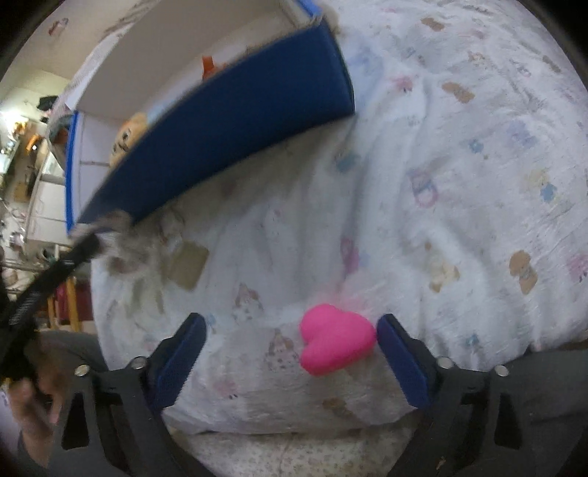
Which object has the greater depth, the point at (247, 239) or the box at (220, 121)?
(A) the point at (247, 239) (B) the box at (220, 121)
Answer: (A) the point at (247, 239)
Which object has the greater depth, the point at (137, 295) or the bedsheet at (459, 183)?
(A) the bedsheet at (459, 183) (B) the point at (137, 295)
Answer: (B) the point at (137, 295)
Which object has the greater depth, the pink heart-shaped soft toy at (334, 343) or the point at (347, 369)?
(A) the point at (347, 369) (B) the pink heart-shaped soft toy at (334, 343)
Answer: (A) the point at (347, 369)
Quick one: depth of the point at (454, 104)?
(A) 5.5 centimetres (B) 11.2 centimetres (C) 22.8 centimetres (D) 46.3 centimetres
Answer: (B) 11.2 centimetres
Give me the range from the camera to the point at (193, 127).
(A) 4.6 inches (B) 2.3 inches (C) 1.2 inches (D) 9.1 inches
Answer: (A) 4.6 inches
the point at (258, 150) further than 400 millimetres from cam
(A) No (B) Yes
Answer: (A) No
